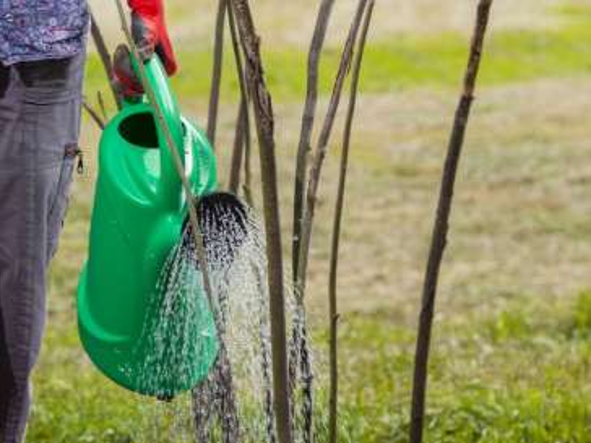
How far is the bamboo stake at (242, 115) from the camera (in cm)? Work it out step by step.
Edge pixels: (231, 5), (233, 192)
Actual size ≈ 33.1 cm
Apparent size = √((233 − 231)² + (192 − 5)²) = 187 px
Focal length ≈ 3540 px
Depth = focal length × actual size ÷ apparent size = 3540 × 33.1 ÷ 187 = 626.6 cm
